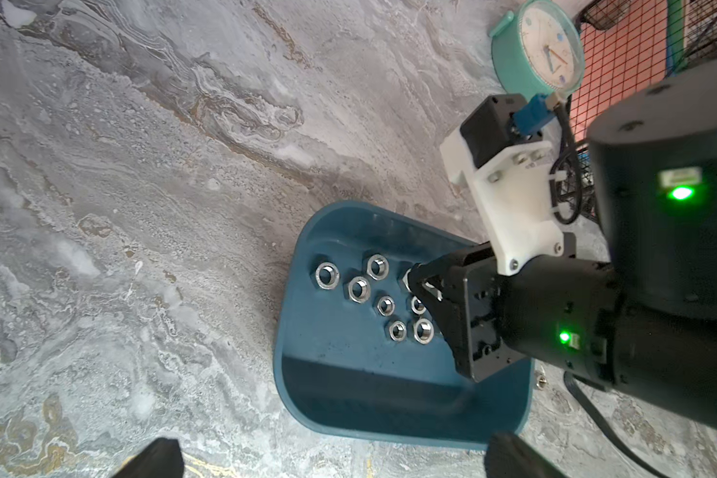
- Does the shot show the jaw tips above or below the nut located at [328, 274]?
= Below.
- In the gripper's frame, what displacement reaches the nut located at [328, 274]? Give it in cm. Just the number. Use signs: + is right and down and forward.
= (-0.5, 5.9, 20.4)
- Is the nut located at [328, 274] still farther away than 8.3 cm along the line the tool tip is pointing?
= Yes.
